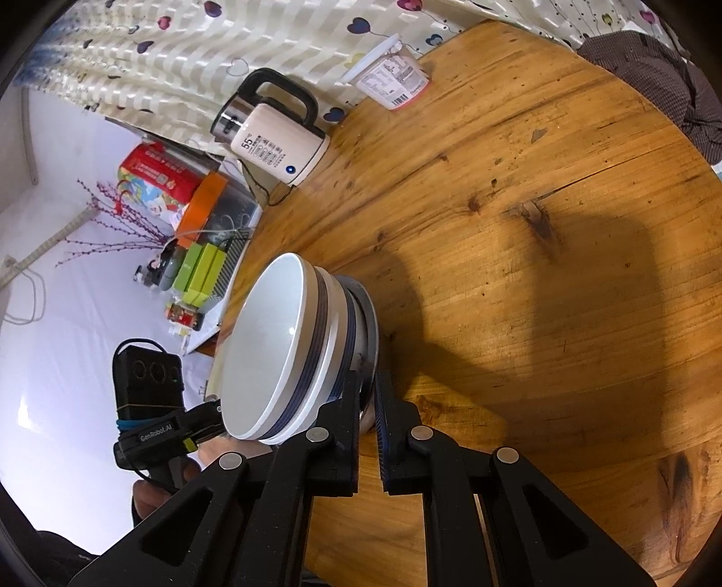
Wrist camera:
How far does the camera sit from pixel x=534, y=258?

About 12.2 centimetres from the camera.

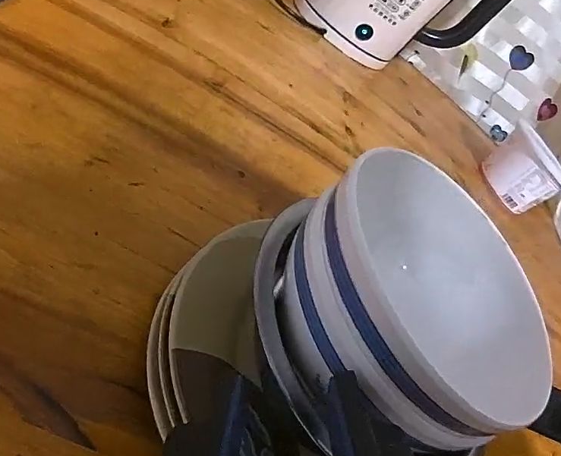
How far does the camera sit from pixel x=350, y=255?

About 12.3 centimetres from the camera.

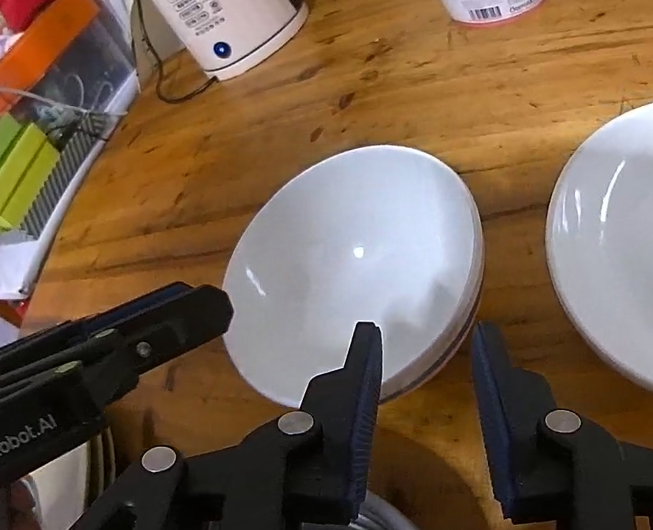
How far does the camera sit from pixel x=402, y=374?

About 13.4 centimetres from the camera.

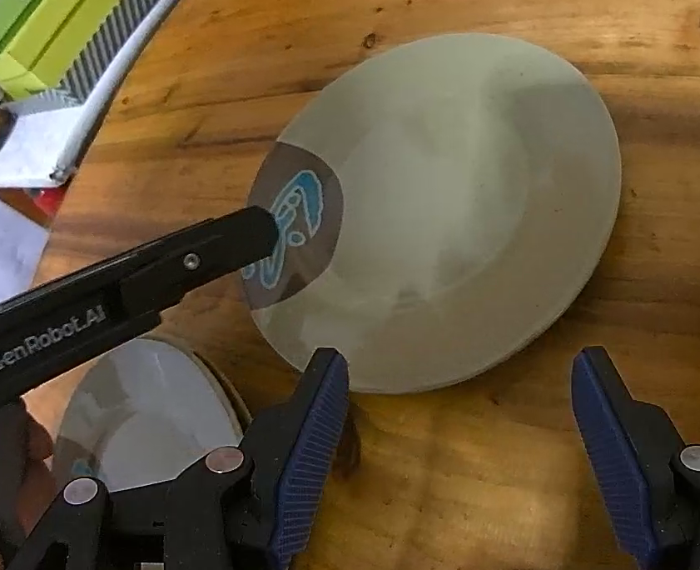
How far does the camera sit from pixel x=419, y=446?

About 16.2 centimetres from the camera.

